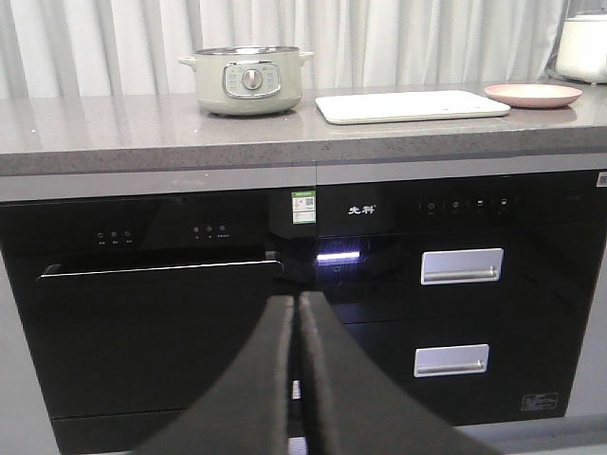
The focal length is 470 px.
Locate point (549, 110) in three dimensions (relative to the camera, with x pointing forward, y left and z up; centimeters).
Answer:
(98.5, -53.6, 20.1)

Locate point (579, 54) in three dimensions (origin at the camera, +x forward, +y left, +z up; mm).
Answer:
(1301, -790, 421)

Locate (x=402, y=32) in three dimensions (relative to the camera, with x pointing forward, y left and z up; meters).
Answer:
(1.397, -0.326, 0.517)

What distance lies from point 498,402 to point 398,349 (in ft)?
0.991

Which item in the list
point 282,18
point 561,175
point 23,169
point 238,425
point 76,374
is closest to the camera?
point 238,425

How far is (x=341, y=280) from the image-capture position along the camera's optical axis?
956mm

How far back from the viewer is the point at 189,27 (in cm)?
135.7

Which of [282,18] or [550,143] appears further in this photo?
[282,18]

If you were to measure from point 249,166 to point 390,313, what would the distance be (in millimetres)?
437

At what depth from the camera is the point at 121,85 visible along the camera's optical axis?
4.608 feet

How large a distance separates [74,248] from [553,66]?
55.21 inches

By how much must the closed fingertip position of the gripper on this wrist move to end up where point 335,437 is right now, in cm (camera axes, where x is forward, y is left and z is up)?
(-5.9, -0.5, 0.0)

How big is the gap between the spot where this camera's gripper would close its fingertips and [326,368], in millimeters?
39

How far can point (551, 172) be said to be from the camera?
896 millimetres

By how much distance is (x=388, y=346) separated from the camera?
1.027 meters

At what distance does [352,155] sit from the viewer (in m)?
0.844

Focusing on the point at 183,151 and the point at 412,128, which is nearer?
the point at 183,151

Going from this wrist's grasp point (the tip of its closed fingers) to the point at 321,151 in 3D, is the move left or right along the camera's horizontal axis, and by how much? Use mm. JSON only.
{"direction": "right", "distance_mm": 52}

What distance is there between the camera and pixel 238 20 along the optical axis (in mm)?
1372

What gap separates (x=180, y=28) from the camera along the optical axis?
4.433 ft

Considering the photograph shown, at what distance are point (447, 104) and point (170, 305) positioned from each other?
2.422 ft

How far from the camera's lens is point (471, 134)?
84.2 cm

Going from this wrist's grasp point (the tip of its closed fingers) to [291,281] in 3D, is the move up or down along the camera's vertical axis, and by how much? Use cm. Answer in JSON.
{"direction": "down", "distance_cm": 12.0}

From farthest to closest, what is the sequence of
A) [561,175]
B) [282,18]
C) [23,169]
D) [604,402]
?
[282,18], [604,402], [561,175], [23,169]

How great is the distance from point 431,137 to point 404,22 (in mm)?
695

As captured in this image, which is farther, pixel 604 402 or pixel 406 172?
pixel 604 402

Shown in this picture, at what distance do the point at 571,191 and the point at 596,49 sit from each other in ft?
1.907
